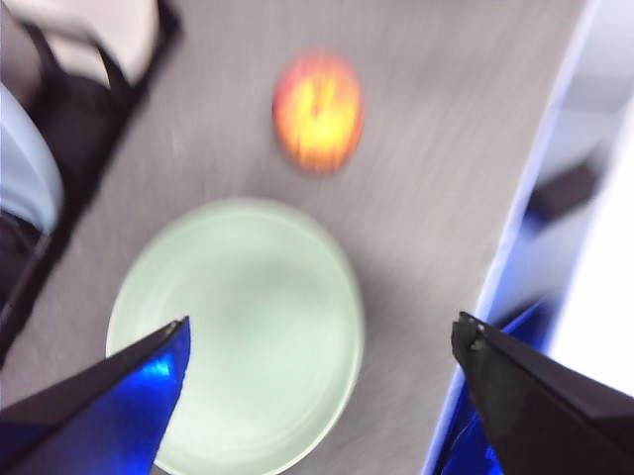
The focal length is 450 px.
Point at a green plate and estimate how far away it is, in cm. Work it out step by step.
Pixel: (263, 282)
Edges: (108, 337), (363, 337)
Apparent size = 363 - 108 = 255 px
Physical size ≈ 19.8 cm
Distance from the camera = focal length × physical size / apparent size = 450 × 19.8 / 255 = 34.9 cm
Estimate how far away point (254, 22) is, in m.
0.434
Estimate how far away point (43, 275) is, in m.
0.409
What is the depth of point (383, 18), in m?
0.403
